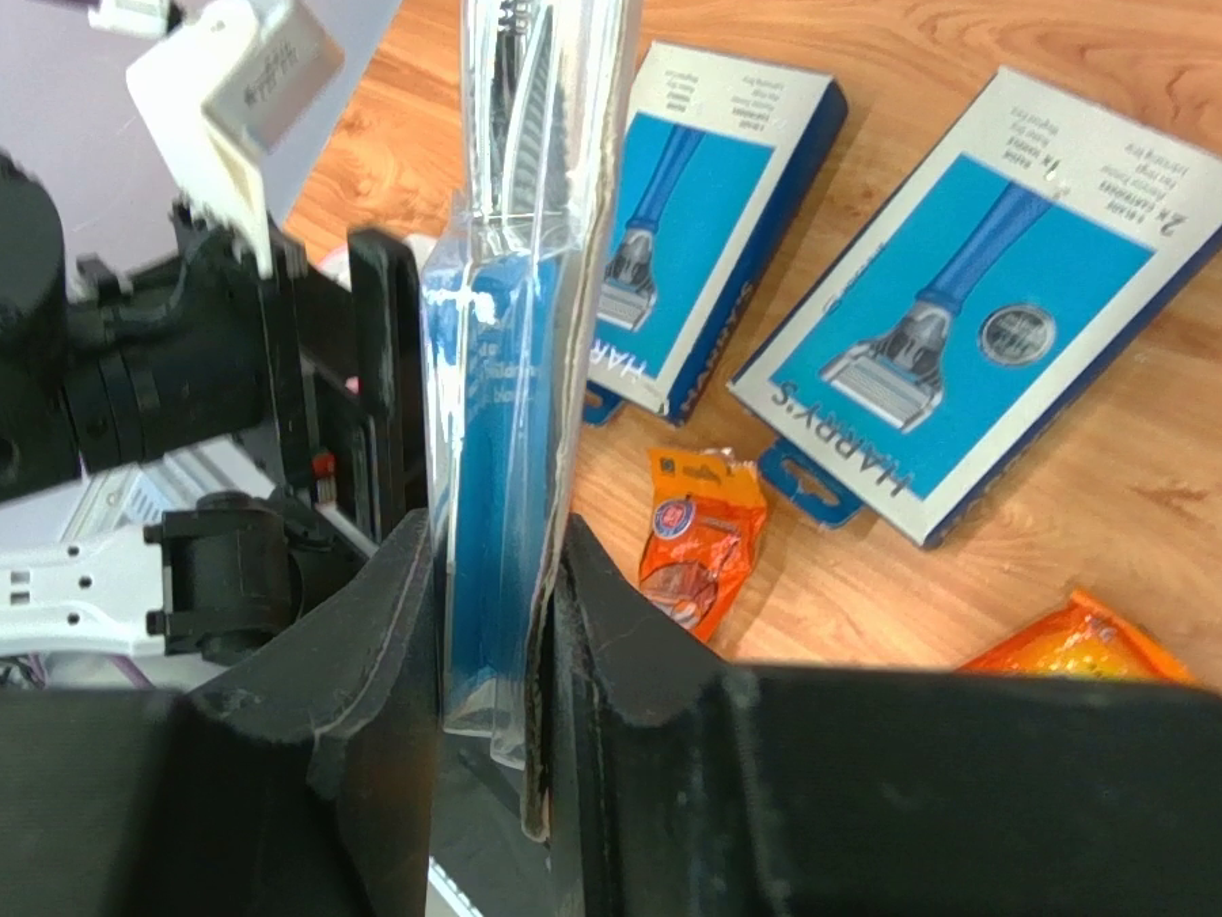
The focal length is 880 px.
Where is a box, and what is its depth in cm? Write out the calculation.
Location: (1063, 212)
Endpoints: (808, 509), (1141, 125)
Apparent span = sqrt((1141 - 808)**2 + (509 - 125)**2) = 508 px
Physical span ~ 20.8 cm
Distance from the camera = focal length * physical span / apparent span = 880 * 20.8 / 508 = 36.0 cm
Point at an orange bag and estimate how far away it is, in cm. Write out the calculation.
Location: (708, 518)
Endpoints: (649, 541), (754, 550)
Apparent span = sqrt((754 - 649)**2 + (550 - 541)**2) = 105 px
Physical span ~ 5.5 cm
Distance from the camera = focal length * physical span / apparent span = 880 * 5.5 / 105 = 46.1 cm
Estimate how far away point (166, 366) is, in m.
0.259
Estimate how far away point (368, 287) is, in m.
0.246
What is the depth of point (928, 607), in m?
0.394
